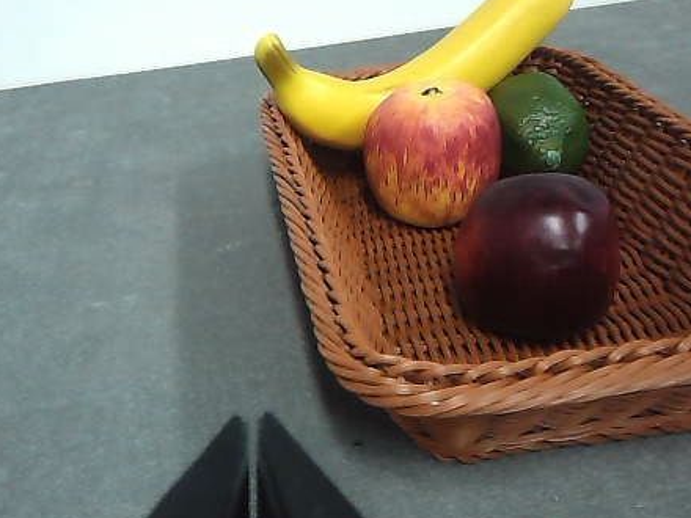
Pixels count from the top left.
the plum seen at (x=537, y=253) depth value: 27 cm
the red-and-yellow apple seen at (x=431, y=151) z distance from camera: 34 cm
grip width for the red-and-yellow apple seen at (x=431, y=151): 7 cm
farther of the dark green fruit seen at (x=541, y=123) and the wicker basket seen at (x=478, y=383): The dark green fruit
